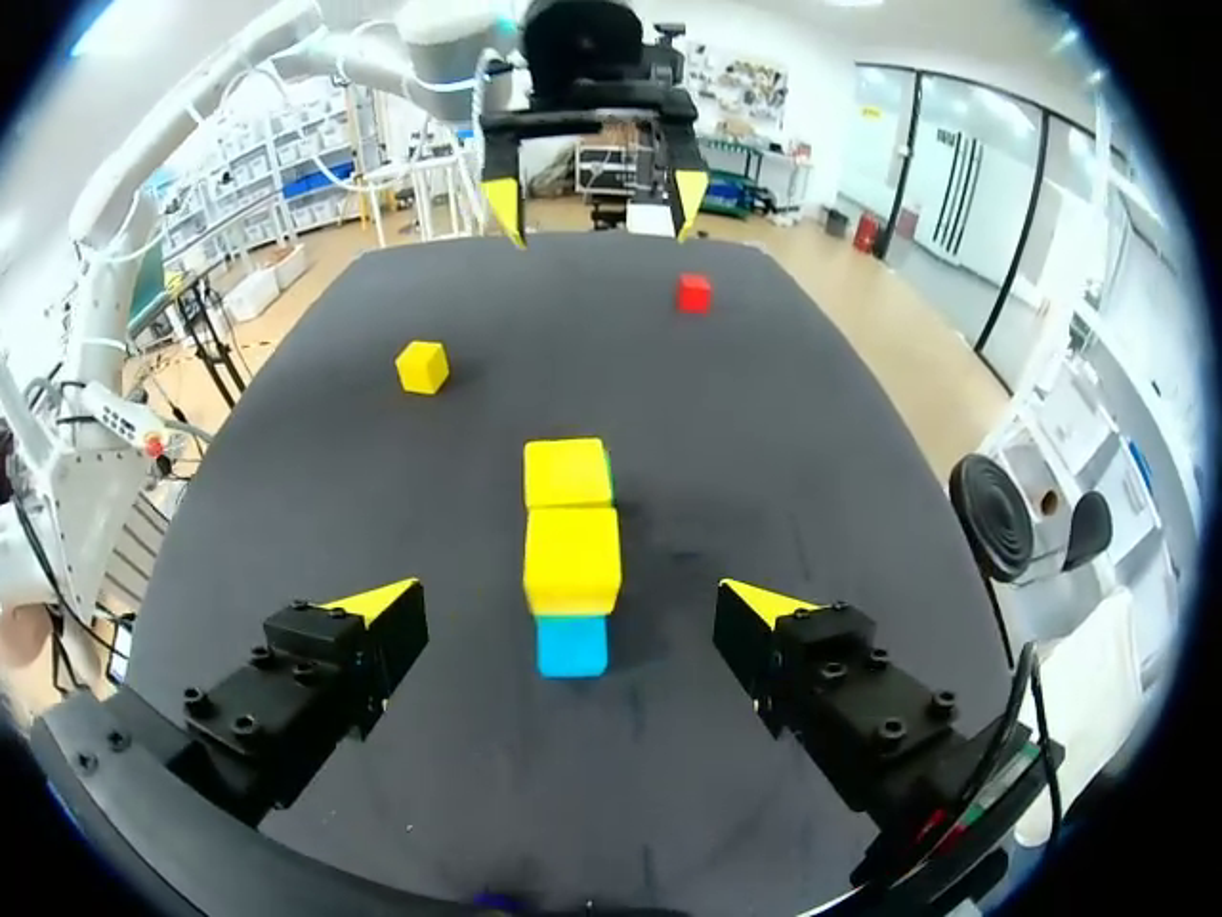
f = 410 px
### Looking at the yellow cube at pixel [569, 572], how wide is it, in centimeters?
3.1 cm.

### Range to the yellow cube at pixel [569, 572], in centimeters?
12.4 cm.

